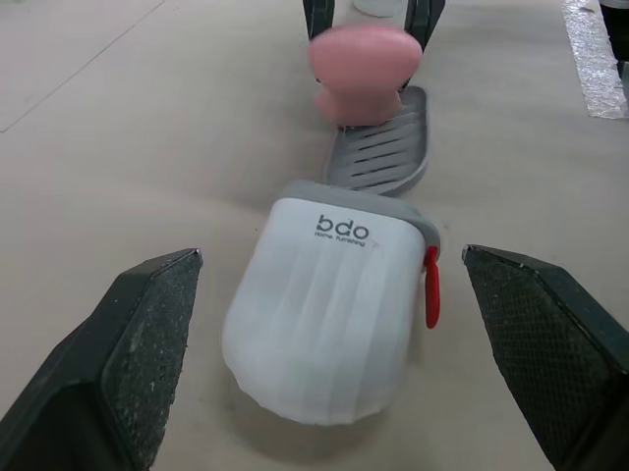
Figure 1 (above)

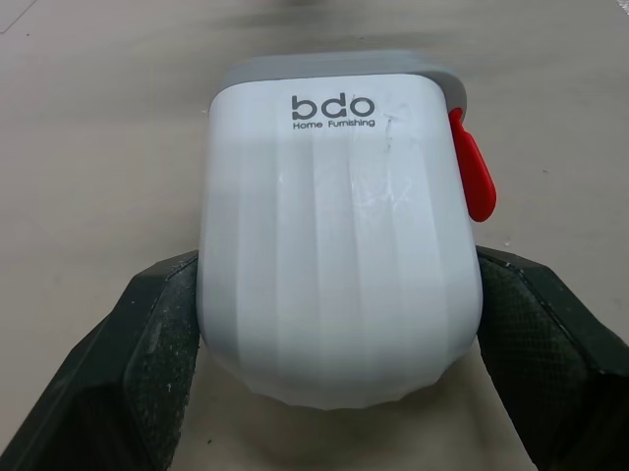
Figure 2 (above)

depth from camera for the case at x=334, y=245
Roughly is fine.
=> Roughly 8 centimetres.
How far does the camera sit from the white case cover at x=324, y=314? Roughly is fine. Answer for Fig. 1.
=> Roughly 12 centimetres.
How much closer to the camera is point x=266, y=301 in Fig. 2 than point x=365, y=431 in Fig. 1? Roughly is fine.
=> 6 centimetres.
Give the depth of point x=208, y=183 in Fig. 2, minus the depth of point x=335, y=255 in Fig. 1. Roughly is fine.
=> -4 centimetres.
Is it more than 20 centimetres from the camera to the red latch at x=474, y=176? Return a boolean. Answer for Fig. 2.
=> False
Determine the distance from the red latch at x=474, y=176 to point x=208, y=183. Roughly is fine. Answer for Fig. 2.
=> Roughly 7 centimetres.
